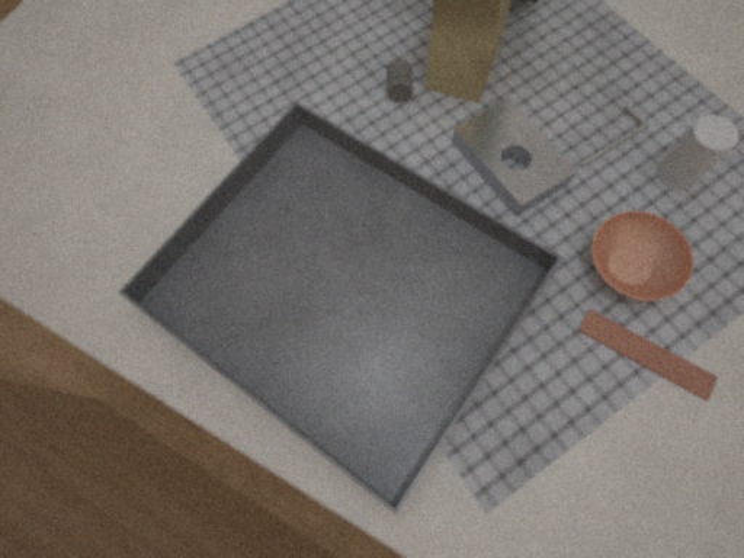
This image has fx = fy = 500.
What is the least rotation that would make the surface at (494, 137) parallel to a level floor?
approx. 0 deg
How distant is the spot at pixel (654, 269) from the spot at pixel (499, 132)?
approx. 0.186 m
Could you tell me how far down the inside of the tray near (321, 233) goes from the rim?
approx. 0.030 m
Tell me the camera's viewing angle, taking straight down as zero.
approx. 21 deg
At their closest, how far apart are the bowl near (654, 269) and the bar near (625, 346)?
approx. 0.023 m
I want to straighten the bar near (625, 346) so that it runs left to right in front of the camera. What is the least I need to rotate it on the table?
approx. 32 deg
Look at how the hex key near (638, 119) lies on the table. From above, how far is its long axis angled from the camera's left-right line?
approx. 32 deg
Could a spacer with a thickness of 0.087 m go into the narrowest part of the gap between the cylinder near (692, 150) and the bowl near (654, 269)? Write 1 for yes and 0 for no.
0
